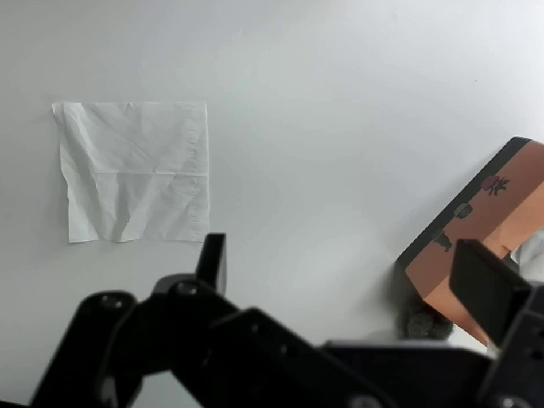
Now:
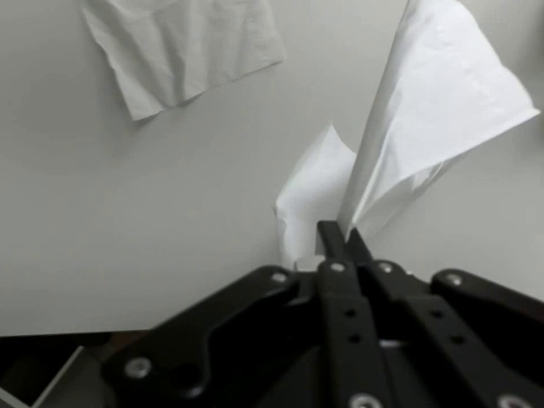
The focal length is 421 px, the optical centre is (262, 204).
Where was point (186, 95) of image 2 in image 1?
[122, 238]
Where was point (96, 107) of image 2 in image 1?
[40, 217]
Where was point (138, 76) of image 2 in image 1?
[87, 210]
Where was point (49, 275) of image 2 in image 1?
out of view
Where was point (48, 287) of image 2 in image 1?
out of view
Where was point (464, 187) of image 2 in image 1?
hidden
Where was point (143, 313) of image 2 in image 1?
[9, 388]
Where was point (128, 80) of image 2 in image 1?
[78, 209]
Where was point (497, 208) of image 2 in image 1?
hidden
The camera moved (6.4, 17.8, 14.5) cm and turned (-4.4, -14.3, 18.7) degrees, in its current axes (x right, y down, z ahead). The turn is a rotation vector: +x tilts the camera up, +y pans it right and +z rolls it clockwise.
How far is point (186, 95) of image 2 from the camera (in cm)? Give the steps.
Same point in image 1: (122, 238)
Lens distortion: small
Without the rotation = (122, 238) rotated by (4.4, 14.3, -18.7) degrees = (243, 229)
Parallax in y = 229 − 95 = 134 px
Pixels from centre = 229 − 204 = 25 px
Depth = (focal length × move down − pixels from centre × move ahead) ÷ parallax = (421 × 17.8 − 25 × 14.5) ÷ 134 = (7493.8 − 362.5) ÷ 134 = 7131.3 ÷ 134 = 53.2 cm
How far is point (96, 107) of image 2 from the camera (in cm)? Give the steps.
Same point in image 1: (40, 217)
Lens distortion: small
Without the rotation = (40, 217) rotated by (4.4, 14.3, -18.7) degrees = (169, 233)
Parallax in y = 233 − 107 = 126 px
Pixels from centre = 233 − 204 = 29 px
Depth = (focal length × move down − pixels from centre × move ahead) ÷ parallax = (421 × 17.8 − 29 × 14.5) ÷ 126 = (7493.8 − 420.5) ÷ 126 = 7073.3 ÷ 126 = 56.1 cm
